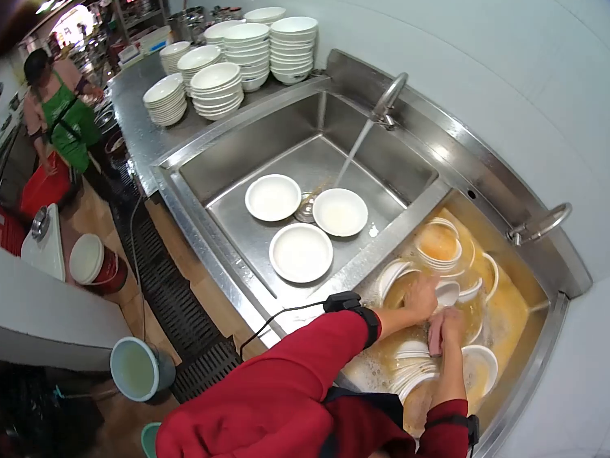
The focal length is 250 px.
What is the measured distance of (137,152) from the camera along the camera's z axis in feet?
2.53

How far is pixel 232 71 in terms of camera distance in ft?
2.30

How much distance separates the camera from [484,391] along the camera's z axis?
1.470 ft

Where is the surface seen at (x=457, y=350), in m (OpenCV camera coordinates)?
(0.318, 0.253, 0.407)

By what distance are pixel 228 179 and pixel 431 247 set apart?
2.310 feet

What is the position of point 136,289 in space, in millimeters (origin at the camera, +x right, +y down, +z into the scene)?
(-1097, 370, 1311)

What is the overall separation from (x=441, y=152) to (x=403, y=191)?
211 millimetres

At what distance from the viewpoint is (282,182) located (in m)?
0.80

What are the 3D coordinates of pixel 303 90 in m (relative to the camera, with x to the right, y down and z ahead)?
(-0.013, -0.502, 0.809)

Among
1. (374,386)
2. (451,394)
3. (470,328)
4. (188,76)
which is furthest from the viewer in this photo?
(188,76)

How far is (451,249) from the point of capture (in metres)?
0.64

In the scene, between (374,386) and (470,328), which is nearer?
(374,386)

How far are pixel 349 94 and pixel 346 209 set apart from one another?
0.48 meters

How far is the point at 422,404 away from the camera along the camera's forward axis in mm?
463

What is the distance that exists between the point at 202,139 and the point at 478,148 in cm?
80.1

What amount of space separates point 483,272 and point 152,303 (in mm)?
1678

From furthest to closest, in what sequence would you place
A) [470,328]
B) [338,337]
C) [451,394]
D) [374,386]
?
[470,328] → [374,386] → [451,394] → [338,337]

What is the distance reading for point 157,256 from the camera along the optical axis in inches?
56.02

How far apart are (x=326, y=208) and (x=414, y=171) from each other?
31.9cm

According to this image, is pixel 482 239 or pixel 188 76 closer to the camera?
pixel 482 239

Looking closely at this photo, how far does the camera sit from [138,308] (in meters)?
1.26

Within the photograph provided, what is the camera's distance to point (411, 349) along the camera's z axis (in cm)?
51.7
